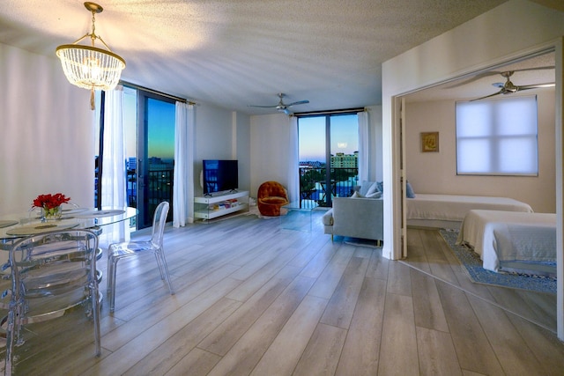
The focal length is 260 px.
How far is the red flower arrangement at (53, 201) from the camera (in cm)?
216.6
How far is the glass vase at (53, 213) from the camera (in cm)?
219.7
